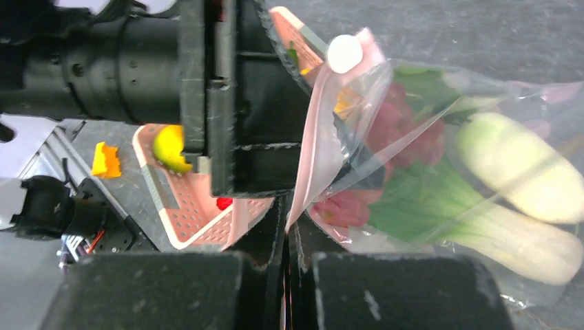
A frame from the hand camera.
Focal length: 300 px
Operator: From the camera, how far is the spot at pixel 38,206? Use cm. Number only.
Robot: 40.9
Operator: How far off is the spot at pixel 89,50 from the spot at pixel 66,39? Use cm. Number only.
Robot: 1.2
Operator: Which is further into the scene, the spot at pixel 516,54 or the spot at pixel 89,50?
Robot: spot at pixel 516,54
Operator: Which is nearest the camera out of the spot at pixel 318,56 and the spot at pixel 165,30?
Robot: spot at pixel 165,30
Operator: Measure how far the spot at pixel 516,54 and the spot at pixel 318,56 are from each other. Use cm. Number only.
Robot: 23.7
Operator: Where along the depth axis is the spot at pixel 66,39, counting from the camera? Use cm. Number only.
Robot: 13.9
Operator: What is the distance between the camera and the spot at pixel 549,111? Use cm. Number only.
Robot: 31.9
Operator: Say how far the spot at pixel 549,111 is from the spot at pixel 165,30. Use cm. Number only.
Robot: 38.4
